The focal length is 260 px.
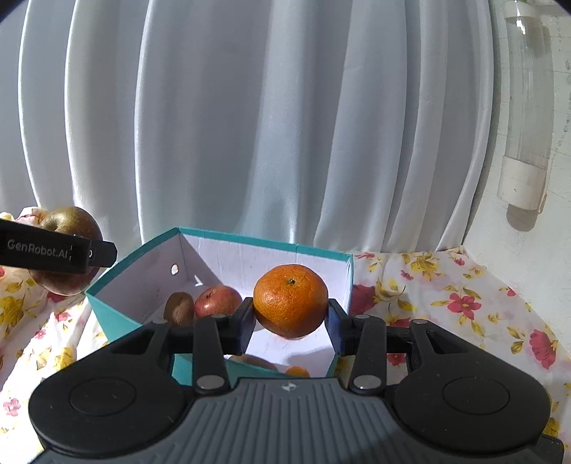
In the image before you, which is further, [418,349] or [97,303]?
[97,303]

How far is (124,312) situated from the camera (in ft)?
1.040

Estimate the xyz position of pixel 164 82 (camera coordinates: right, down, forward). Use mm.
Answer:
(-199, -256, 340)

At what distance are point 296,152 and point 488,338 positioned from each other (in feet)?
1.485

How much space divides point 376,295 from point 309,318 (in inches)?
13.61

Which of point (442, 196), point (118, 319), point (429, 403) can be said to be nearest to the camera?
point (429, 403)

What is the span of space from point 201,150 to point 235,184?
0.290 feet

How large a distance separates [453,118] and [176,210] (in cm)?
58.2

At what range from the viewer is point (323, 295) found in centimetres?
13.1

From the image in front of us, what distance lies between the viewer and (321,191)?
0.487 meters

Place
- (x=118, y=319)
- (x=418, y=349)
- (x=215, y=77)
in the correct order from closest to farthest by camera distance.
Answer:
(x=418, y=349) → (x=118, y=319) → (x=215, y=77)

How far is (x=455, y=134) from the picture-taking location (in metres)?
0.443

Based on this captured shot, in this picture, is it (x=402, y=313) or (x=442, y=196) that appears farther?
(x=442, y=196)

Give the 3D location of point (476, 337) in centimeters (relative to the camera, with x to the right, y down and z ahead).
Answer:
(30.4, 15.5, 32.9)

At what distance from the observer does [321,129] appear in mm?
429

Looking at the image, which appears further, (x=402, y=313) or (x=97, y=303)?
(x=402, y=313)

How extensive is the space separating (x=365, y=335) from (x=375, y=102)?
0.436 meters

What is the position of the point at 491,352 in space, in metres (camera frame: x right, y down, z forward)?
(0.315, 0.172, 0.296)

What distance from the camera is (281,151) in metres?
0.438

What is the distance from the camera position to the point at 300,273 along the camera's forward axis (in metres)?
0.134

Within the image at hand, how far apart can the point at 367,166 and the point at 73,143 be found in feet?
1.811

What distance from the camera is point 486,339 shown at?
31.9 centimetres

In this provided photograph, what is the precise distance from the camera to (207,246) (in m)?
0.414
